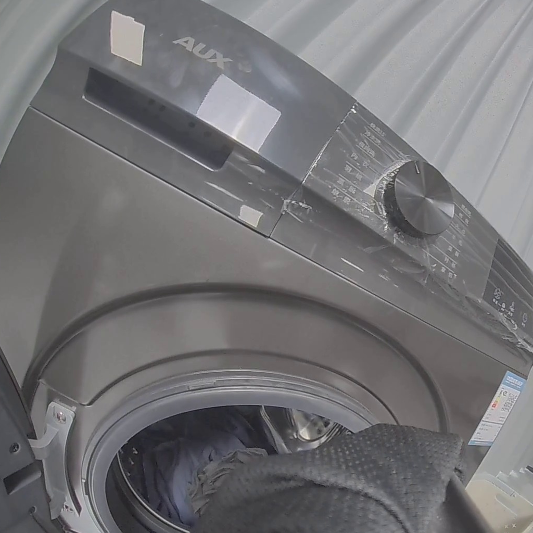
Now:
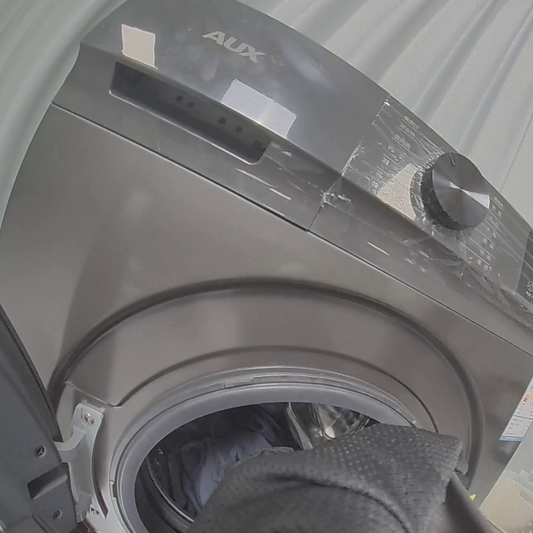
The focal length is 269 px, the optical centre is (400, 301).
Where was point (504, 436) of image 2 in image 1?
[473, 441]
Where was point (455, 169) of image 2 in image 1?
[419, 177]
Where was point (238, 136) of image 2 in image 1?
[205, 141]
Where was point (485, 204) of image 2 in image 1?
[450, 212]
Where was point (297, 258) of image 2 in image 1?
[258, 264]
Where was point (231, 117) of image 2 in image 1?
[198, 123]
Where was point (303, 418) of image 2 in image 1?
[276, 419]
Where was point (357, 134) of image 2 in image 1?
[320, 142]
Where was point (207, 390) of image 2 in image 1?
[172, 391]
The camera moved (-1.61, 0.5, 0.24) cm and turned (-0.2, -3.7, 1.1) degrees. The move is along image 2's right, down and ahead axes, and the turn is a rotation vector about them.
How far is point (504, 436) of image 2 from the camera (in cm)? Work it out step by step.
Match in image 1: (473, 441)
Lens distortion: too large to triangulate
Depth by eye ≈ 32.0 cm
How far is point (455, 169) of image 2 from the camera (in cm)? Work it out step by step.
Match in image 1: (419, 177)
Lens distortion: too large to triangulate
Depth by eye ≈ 19.2 cm
